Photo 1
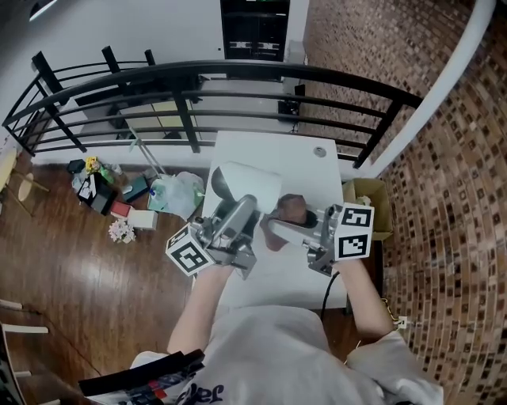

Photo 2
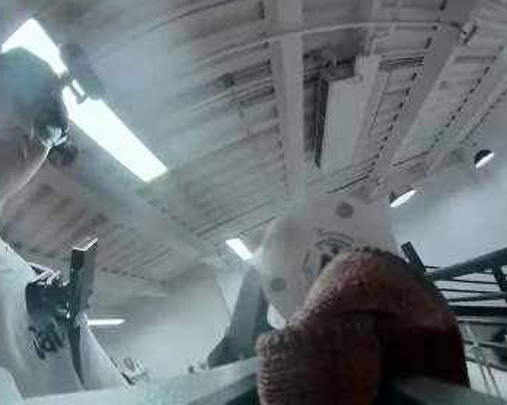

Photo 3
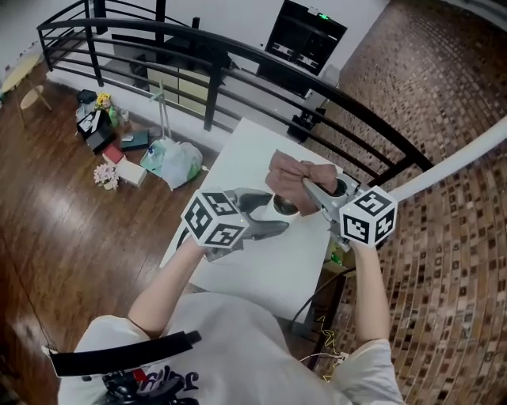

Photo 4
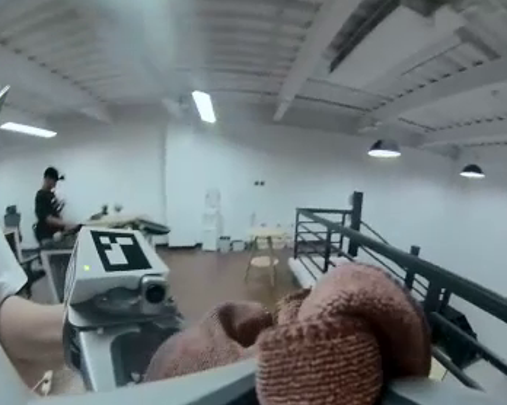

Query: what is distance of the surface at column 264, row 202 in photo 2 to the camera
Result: approximately 12.6 feet
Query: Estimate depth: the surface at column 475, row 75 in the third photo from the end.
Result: approximately 7.6 feet
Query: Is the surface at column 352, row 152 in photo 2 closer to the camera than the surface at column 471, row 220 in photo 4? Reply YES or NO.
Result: YES
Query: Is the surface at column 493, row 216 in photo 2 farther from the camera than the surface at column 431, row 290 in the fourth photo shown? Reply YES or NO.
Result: YES
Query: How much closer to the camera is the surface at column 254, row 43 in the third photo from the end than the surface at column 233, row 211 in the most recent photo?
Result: 11.8 feet
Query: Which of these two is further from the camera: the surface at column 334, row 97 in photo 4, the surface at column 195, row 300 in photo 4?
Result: the surface at column 334, row 97 in photo 4
